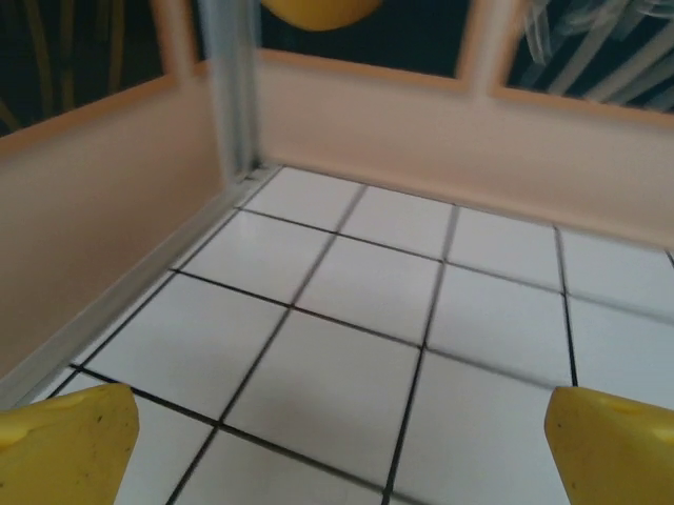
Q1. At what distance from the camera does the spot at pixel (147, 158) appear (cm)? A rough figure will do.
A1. 37 centimetres

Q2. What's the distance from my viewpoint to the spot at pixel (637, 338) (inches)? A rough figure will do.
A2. 12 inches

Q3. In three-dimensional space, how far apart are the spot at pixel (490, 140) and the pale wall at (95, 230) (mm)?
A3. 373 millimetres

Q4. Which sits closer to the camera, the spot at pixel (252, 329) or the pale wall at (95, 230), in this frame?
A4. the spot at pixel (252, 329)

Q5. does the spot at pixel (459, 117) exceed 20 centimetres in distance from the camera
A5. yep

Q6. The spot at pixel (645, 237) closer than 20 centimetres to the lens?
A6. nope

